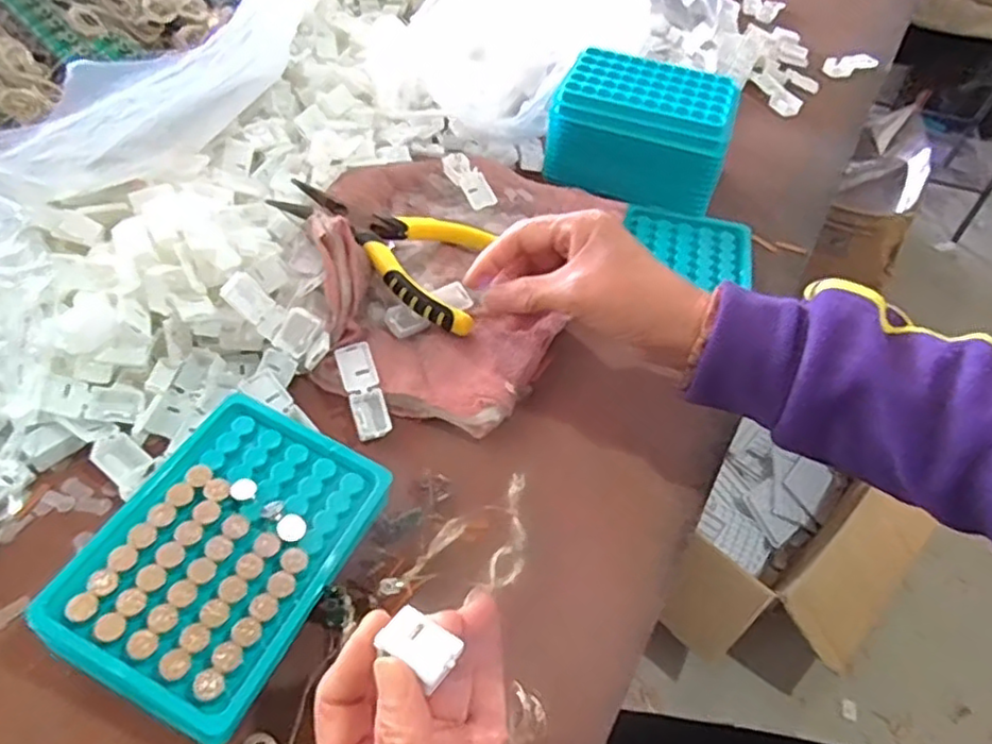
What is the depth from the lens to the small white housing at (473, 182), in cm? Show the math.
Edge pixels: (448, 154), (490, 207)
True size across the view ≈ 5.2 cm
Size in pixels = √((490 − 448)² + (207 − 154)²) = 68 px
Focal length ≈ 700 px
Distance from the camera = focal length × true size / size in pixels = 700 × 5.2 / 68 = 53.5 cm
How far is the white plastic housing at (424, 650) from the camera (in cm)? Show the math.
Edge pixels: (389, 621), (449, 673)
True size across the view ≈ 2.8 cm
Size in pixels = √((449 − 389)² + (673 − 621)²) = 79 px
Distance from the camera = focal length × true size / size in pixels = 700 × 2.8 / 79 = 24.8 cm
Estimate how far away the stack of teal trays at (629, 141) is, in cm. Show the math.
Edge pixels: (548, 111), (727, 150)
True size across the view ≈ 14.2 cm
Size in pixels = √((727 − 548)² + (150 − 111)²) = 183 px
Distance from the camera = focal length × true size / size in pixels = 700 × 14.2 / 183 = 54.3 cm
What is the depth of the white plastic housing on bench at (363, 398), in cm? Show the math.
Edge pixels: (349, 344), (378, 438)
True size across the view ≈ 5.7 cm
Size in pixels = √((378 − 349)² + (438 − 344)²) = 98 px
Distance from the camera = focal length × true size / size in pixels = 700 × 5.7 / 98 = 40.7 cm
